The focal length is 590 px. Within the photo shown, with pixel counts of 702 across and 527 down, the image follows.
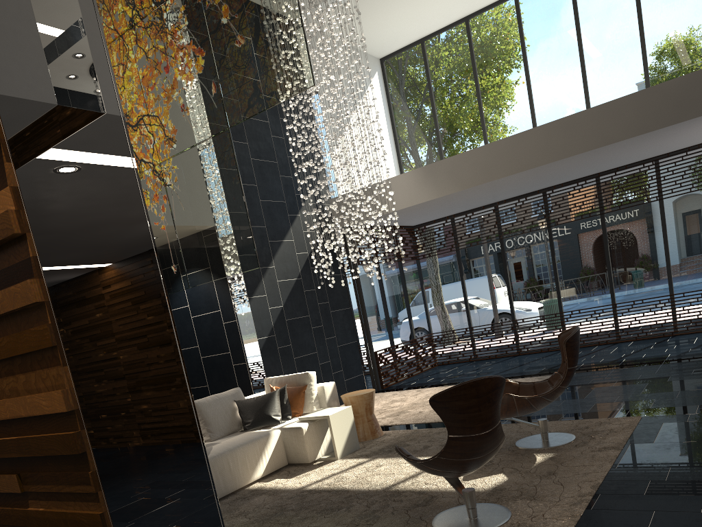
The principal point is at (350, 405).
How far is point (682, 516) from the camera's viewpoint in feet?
10.3

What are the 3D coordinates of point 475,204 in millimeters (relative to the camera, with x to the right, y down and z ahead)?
(2184, -3521, 10375)

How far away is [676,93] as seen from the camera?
6.93 metres

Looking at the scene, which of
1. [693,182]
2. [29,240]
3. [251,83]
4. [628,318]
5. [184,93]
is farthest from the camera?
[628,318]

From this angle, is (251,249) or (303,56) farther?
(251,249)

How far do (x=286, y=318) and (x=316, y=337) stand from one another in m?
0.68

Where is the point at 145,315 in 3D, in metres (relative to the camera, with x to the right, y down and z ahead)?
(-0.50, -0.22, 1.43)

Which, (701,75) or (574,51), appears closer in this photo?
(701,75)

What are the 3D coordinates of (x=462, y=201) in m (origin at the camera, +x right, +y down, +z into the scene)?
(1.82, -3.34, 9.66)

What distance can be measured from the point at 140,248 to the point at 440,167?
8.10 meters

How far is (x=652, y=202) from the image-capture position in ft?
30.6

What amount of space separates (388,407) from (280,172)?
3.76 metres

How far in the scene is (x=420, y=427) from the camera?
661 cm

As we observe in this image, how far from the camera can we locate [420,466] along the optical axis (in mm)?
3561

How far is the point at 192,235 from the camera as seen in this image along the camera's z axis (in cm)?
267

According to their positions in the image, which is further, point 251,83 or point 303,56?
point 251,83

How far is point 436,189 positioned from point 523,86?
292 cm

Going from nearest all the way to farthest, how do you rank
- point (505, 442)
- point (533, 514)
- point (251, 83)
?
point (251, 83)
point (533, 514)
point (505, 442)

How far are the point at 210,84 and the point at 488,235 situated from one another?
919cm

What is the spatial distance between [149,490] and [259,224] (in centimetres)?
730

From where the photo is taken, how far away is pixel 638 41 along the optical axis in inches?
351

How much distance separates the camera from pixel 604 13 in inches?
357

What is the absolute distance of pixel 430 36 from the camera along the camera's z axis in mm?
10565
